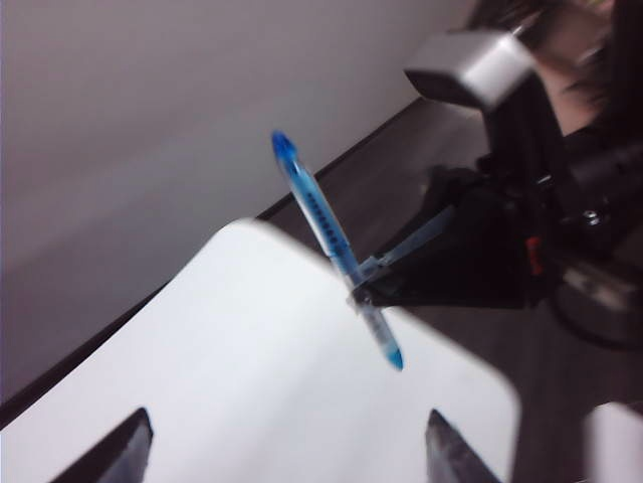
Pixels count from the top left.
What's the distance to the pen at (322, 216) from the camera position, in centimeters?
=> I'd say 20.4 cm.
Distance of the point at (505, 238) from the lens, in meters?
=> Depth: 0.211 m.
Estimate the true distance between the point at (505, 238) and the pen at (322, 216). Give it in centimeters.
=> They're about 8.6 cm apart.
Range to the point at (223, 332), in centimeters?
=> Maybe 51.9 cm.
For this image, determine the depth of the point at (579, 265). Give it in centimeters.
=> Depth: 20.2 cm.
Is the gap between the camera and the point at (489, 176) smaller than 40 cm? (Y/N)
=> Y
